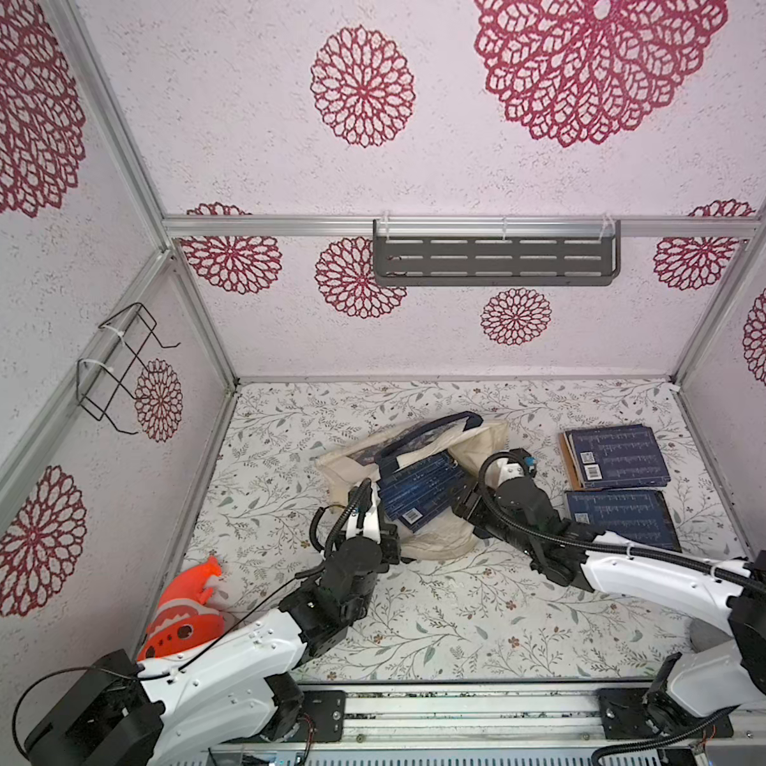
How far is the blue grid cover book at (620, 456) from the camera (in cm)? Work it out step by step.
Endpoints: (576, 458), (663, 454)
Physical size: about 18.9 cm
Size in the image = sqrt((663 - 576)^2 + (458 - 454)^2) = 87 px
Focal length: about 480 px
Distance = focal length * physical size / size in the image = 480 * 18.9 / 87 = 104.3 cm
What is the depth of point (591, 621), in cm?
85.2
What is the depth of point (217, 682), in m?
0.491
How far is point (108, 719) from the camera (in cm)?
46.9
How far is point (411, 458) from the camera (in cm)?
81.1
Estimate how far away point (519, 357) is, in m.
1.248
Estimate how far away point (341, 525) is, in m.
0.585
